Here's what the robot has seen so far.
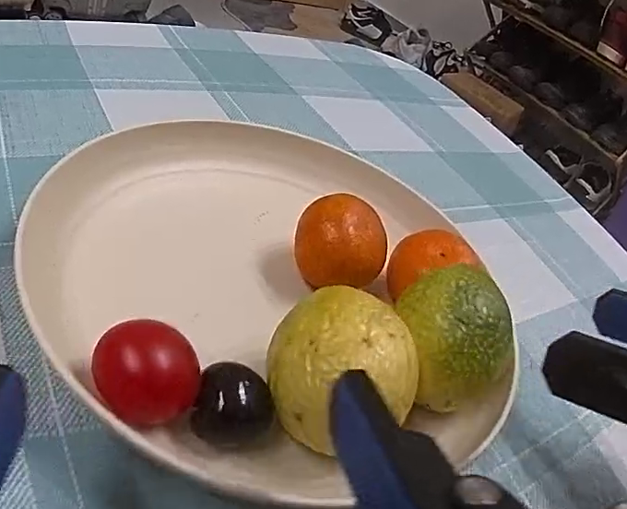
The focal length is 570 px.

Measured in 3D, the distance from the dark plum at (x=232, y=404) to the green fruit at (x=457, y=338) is 76 mm.
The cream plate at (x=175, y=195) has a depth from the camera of 249 mm.
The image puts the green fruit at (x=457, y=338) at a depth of 182 mm.
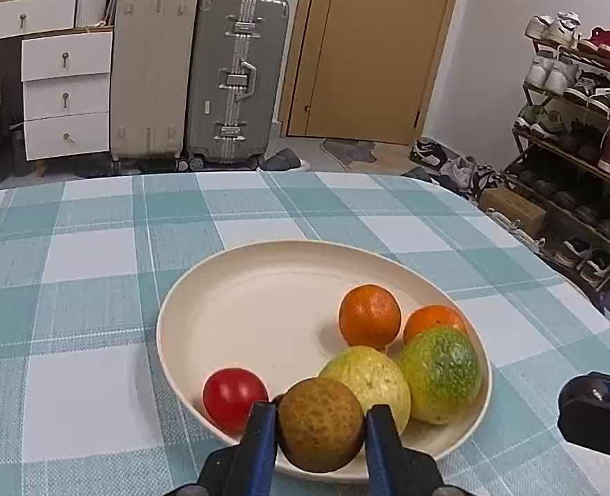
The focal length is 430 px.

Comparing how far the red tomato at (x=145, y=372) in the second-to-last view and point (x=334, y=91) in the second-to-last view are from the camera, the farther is point (x=334, y=91) in the second-to-last view.
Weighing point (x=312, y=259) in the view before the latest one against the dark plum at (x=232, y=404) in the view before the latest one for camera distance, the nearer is the dark plum at (x=232, y=404) in the view before the latest one.
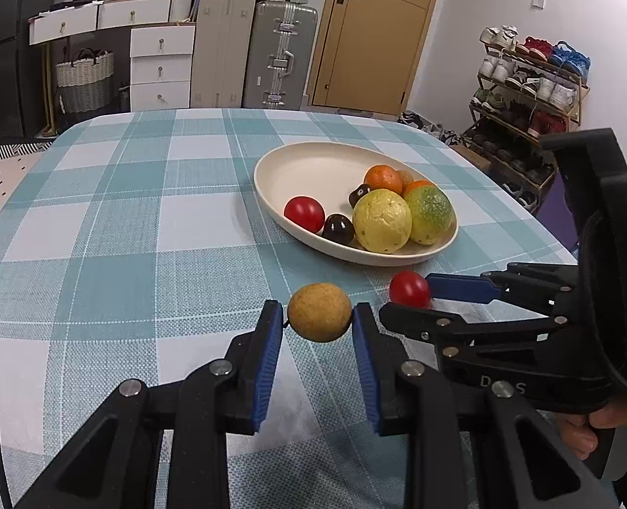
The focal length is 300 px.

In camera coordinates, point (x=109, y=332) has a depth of 147 mm.
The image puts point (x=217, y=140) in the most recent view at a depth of 358 mm.
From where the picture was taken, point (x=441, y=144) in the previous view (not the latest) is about 2448 mm away.
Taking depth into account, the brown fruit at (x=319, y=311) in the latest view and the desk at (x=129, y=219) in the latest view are 197 mm apart.
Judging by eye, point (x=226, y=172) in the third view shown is 302 mm from the camera.
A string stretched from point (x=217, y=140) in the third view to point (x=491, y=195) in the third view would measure 404 mm.
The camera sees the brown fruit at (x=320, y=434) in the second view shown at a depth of 107 mm.
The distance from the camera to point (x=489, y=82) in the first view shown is 1699 mm.
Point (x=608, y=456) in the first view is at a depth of 229 mm.
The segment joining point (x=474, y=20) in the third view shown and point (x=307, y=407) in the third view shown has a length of 2500 mm.
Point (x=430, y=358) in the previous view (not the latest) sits 200 mm from the camera.
